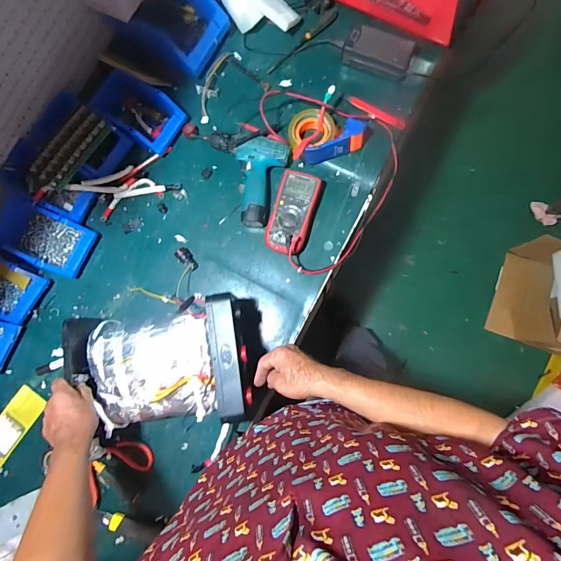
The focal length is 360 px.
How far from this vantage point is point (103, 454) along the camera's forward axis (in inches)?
28.42

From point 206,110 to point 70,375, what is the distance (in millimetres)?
633

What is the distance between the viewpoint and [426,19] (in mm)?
763

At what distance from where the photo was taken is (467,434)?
1.305 ft

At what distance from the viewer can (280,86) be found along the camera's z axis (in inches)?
33.19

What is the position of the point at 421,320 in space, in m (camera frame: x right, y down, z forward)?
(0.564, 0.161, 1.445)

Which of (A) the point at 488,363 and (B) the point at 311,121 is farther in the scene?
(A) the point at 488,363

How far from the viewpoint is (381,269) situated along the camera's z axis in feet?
4.69

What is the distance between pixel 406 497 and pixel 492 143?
1.47m

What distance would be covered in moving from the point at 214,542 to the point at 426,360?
1.32 m

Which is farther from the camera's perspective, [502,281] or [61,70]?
[502,281]

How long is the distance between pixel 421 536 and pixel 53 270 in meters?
0.83

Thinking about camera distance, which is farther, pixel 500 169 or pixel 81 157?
pixel 500 169

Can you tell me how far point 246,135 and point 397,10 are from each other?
1.410 ft

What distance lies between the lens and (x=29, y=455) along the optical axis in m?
0.74

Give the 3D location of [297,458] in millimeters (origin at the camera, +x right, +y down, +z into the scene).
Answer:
(16, 172, 347)

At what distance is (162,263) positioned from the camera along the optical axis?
2.625ft

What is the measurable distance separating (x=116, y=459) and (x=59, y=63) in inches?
33.08

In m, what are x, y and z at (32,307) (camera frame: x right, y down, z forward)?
(-0.525, 0.057, 0.761)

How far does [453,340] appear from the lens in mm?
1423

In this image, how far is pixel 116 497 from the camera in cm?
72.0
